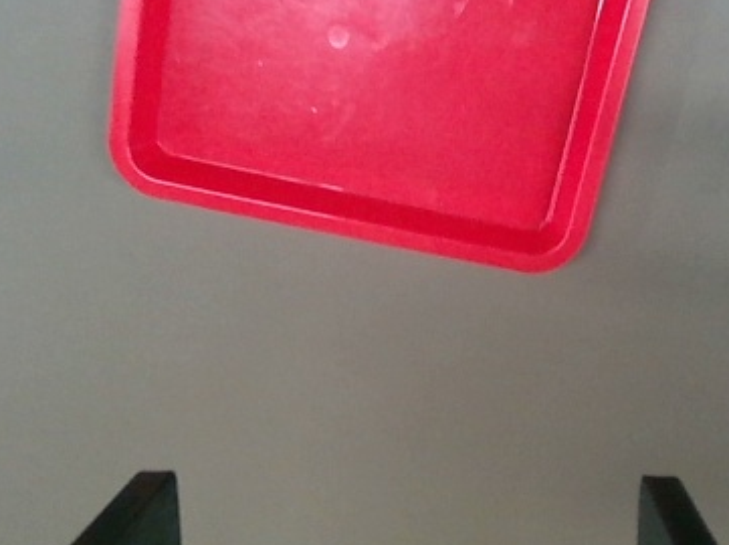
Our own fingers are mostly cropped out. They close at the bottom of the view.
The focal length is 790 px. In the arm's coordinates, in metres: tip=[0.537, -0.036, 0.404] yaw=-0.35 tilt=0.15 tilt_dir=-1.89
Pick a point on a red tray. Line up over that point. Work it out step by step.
Red tray: pixel (382, 21)
Where the gripper would land: (441, 176)
Error right in the picture ≈ -0.038 m
Error up in the picture ≈ 0.109 m
Picture right, in the arm's axes = (cos(yaw), sin(yaw)) = (cos(-0.35), sin(-0.35)) = (0.939, -0.343)
Picture up, in the arm's axes = (-sin(yaw), cos(yaw)) = (0.343, 0.939)
Move = error right × picture right + error up × picture up = -0.038 × (0.939, -0.343) + 0.109 × (0.343, 0.939) = (0.002, 0.115) m
New position = tip + move = (0.537, -0.036) + (0.002, 0.115) = (0.539, 0.079) m
Distance to move = √(0.002² + 0.115²) = 0.115 m
Lined up before moving (within 0.02 m)? 0.115 ≥ 0.02, so no
